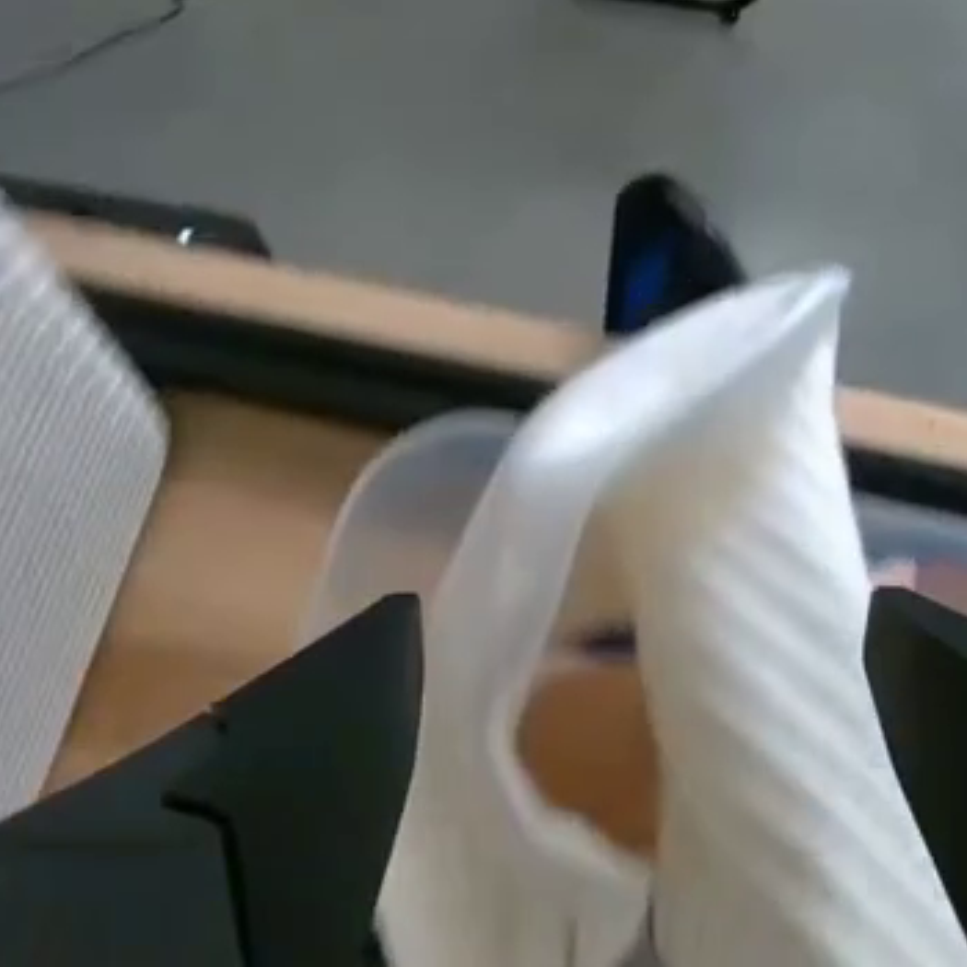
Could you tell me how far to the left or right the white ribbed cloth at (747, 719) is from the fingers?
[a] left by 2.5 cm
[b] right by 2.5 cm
b
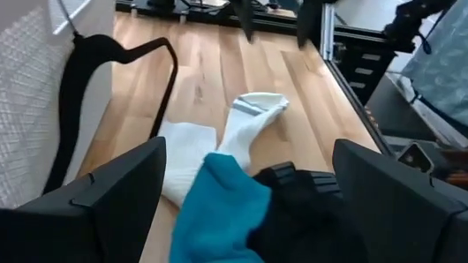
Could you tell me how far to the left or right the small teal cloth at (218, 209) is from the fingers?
Left by 1.6 cm.
